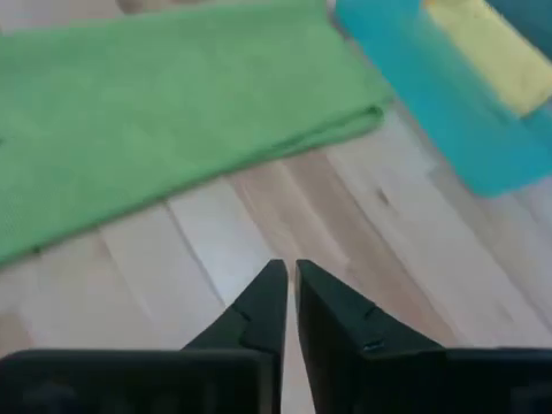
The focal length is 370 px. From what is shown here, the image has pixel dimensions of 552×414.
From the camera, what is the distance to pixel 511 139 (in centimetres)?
28.2

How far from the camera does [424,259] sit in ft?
0.90

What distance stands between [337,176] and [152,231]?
14.1cm

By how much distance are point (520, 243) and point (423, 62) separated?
6.59 inches

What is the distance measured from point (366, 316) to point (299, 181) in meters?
0.20

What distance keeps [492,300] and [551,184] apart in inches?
6.15

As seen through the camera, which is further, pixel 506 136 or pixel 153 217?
pixel 506 136

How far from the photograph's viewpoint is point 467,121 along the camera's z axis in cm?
30.4

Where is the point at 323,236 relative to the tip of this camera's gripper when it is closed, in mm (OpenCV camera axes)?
(28, 1, 147)

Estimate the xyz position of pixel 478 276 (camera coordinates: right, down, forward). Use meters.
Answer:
(0.150, 0.052, 0.284)

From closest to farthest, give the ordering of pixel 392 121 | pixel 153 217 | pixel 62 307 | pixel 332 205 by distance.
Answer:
pixel 62 307 < pixel 153 217 < pixel 332 205 < pixel 392 121

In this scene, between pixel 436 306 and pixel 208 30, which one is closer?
pixel 436 306

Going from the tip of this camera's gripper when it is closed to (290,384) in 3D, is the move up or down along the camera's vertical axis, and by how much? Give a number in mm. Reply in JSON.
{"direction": "down", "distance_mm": 80}

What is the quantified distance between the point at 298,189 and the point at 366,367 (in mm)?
214

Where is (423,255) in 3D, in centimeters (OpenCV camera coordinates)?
(10.7, 3.6, 27.6)

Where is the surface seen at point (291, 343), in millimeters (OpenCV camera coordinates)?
(9, 80, 218)

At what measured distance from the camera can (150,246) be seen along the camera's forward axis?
0.22 meters

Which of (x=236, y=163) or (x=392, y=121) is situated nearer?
(x=236, y=163)

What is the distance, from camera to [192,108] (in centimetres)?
26.9

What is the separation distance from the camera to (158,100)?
0.26m

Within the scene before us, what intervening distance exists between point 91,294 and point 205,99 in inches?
6.27

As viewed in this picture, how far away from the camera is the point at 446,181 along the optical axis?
319 mm

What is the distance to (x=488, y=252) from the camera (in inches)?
11.70

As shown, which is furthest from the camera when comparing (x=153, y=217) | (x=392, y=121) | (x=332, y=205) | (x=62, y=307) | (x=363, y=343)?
(x=392, y=121)

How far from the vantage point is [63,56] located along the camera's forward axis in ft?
0.83

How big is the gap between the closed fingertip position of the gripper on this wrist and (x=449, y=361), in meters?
0.07

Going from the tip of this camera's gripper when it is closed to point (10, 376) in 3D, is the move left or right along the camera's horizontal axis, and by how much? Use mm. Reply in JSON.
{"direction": "left", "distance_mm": 29}
